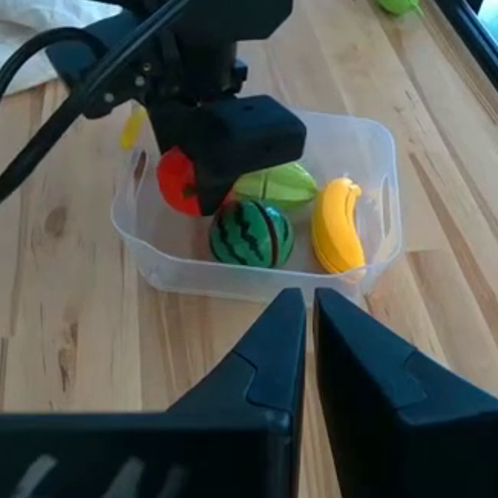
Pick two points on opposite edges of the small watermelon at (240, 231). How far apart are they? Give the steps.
True span ≈ 6.4 cm
Endpoints: (210, 229), (293, 237)
Apparent span = √((293 − 210)² + (237 − 229)²) = 83 px
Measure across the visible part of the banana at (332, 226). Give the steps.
True span ≈ 3.4 cm
Endpoints: (311, 227), (354, 225)
Apparent span = √((354 − 311)² + (227 − 225)²) = 43 px
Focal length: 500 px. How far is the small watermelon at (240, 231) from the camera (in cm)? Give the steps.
Distance from the camera = focal length × true span ÷ apparent span = 500 × 6.4 ÷ 83 = 38.6 cm
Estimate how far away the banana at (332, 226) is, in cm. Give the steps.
Distance from the camera = focal length × true span ÷ apparent span = 500 × 3.4 ÷ 43 = 39.5 cm
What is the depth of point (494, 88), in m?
0.588
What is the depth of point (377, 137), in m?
0.421
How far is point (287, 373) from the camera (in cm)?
6.8
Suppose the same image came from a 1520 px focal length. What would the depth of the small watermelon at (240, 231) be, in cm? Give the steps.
Distance from the camera = focal length × true span ÷ apparent span = 1520 × 6.4 ÷ 83 = 117.2 cm
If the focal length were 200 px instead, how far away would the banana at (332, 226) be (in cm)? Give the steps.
Distance from the camera = focal length × true span ÷ apparent span = 200 × 3.4 ÷ 43 = 15.8 cm
